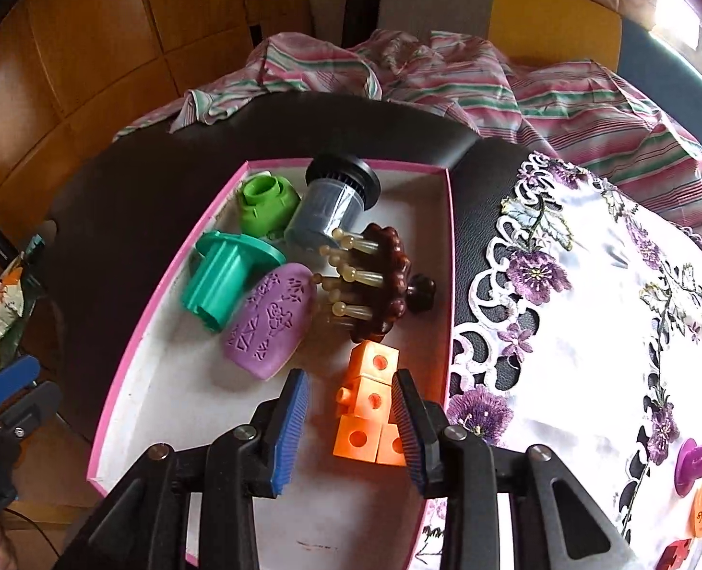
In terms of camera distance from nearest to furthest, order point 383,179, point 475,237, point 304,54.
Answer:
point 475,237
point 383,179
point 304,54

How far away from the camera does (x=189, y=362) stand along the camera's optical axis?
0.573 ft

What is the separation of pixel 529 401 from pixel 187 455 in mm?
177

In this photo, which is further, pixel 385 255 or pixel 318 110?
pixel 318 110

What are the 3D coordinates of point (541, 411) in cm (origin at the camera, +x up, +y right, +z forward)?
(-7.6, 11.7, 14.1)

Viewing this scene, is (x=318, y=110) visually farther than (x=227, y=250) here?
Yes

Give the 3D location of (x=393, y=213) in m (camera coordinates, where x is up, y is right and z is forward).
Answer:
(0.059, 0.034, 0.234)

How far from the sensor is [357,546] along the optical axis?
0.347 feet

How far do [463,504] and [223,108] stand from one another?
60.4cm

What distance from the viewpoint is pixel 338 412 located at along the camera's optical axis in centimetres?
13.8

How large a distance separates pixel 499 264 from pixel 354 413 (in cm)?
15.4

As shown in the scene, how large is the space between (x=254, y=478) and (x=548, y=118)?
0.65m

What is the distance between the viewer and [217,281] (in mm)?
173

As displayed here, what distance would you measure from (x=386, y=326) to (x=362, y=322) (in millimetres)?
12

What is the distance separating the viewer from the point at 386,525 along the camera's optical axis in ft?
0.37

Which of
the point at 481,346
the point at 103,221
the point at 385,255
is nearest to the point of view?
the point at 385,255

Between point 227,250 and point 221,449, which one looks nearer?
point 221,449

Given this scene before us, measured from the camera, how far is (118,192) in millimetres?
355

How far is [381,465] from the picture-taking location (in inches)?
5.19

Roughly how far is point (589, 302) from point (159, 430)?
33.0cm

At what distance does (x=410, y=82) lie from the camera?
1.619 feet

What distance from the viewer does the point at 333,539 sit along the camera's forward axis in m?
0.11

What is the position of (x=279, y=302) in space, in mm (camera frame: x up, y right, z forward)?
(-10, -40, 162)
